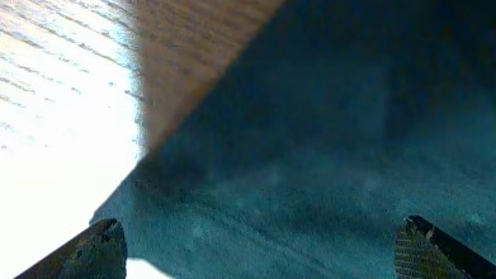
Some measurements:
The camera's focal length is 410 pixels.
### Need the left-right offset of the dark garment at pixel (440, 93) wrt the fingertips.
5.0 centimeters right.

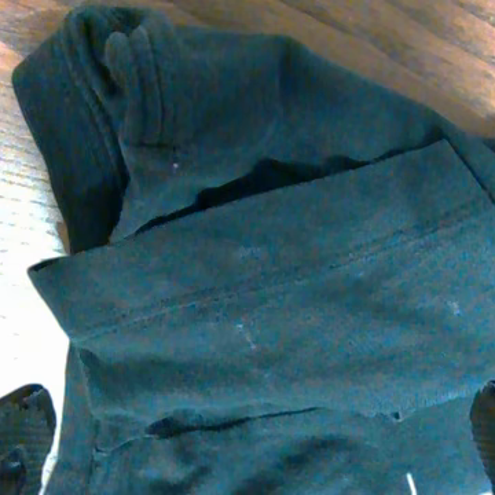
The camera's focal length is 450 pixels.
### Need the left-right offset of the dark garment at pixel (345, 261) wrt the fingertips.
2.4 centimeters right.

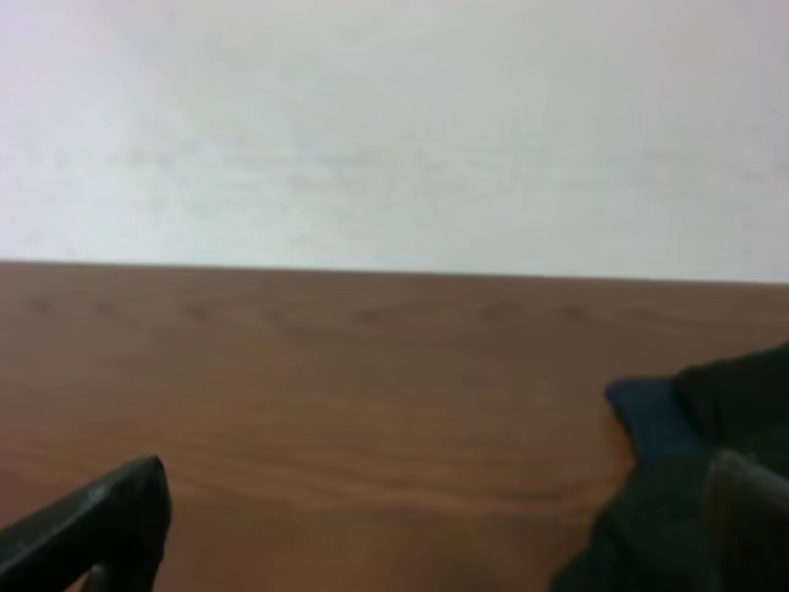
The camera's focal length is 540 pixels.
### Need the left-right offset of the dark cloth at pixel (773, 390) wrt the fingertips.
24.8 centimeters right.

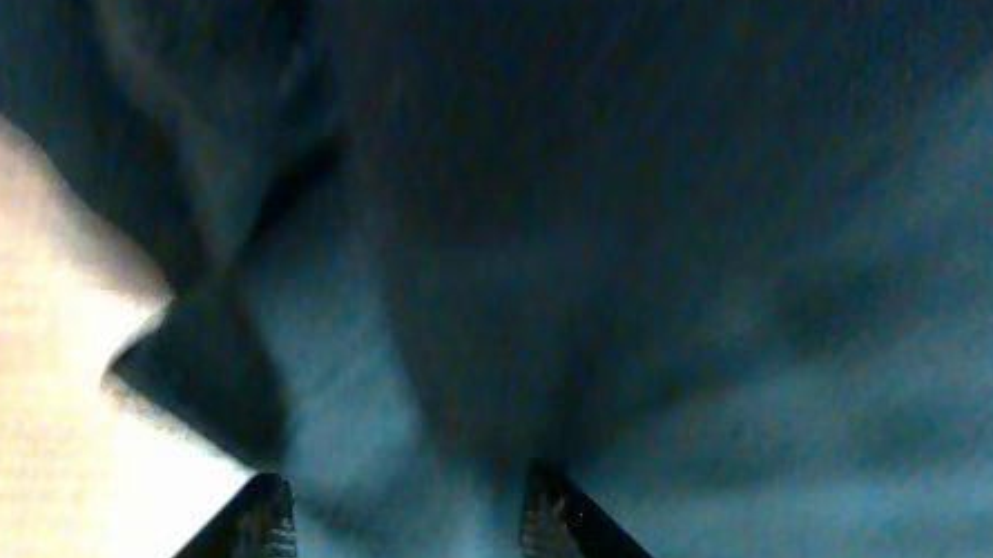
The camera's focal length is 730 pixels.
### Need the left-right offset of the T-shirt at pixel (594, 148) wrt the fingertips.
2.5 centimeters right.

